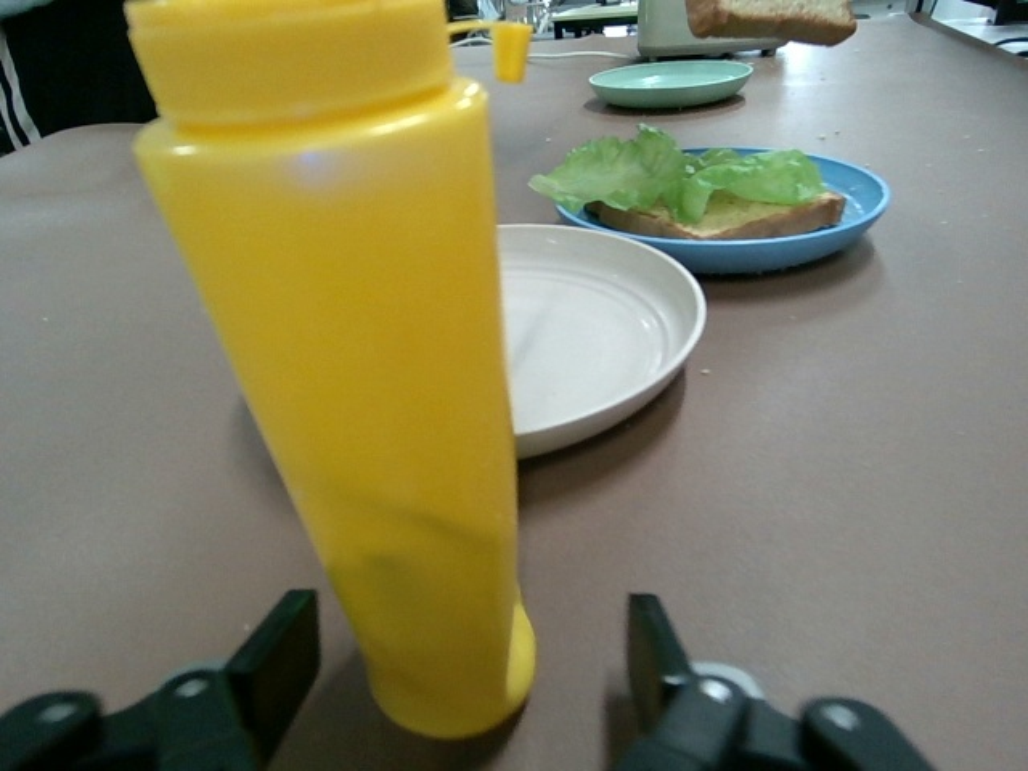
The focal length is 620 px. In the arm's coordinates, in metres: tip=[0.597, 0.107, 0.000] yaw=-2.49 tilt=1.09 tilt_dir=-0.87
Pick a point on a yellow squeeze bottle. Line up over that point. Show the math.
Yellow squeeze bottle: pixel (370, 370)
Going straight down, the gripper lands at: (481, 631)
Error right in the picture ≈ 0.000 m
Error up in the picture ≈ -0.029 m (measured in the arm's xy plane; from this camera angle, the point appears above the landing spot)
Picture right, in the arm's axes = (cos(yaw), sin(yaw)) = (cos(-2.49), sin(-2.49)) = (-0.795, -0.606)
Picture up, in the arm's axes = (-sin(yaw), cos(yaw)) = (0.606, -0.795)
Move = error right × picture right + error up × picture up = 0.000 × (-0.795, -0.606) + (-0.029) × (0.606, -0.795) = (-0.018, 0.023) m
Goal = tip + move = (0.597, 0.107) + (-0.018, 0.023) = (0.579, 0.130) m
Distance to move = √((-0.018)² + 0.023²) = 0.029 m
Lined up before the move (within 0.02 m)? 0.029 ≥ 0.02, so no
